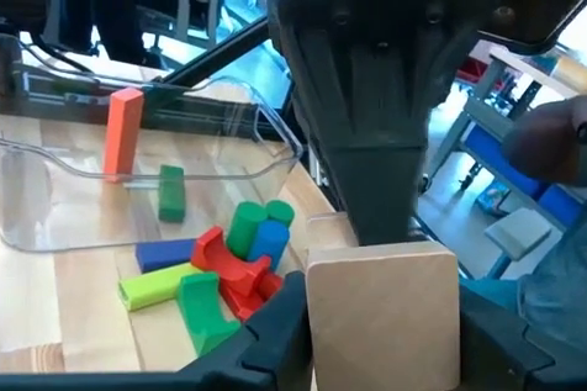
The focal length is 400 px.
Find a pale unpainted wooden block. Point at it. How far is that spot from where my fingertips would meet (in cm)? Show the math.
Where the fingertips would meet: at (370, 296), depth: about 11.0 cm
Pale unpainted wooden block: at (381, 323), depth: about 8.0 cm
Ahead = object depth - fingertip depth = 8.0 - 11.0 = -3.0 cm
Right of the fingertips: about 0.0 cm
Down from the fingertips: about 0.0 cm
Total distance = sqrt(ahead^2 + right^2 + down^2) = sqrt((-3.0)^2 + 0.0^2 + 0.0^2) = 3.0 cm
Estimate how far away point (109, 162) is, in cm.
39.5
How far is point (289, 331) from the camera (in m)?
0.07
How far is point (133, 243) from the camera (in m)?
0.36
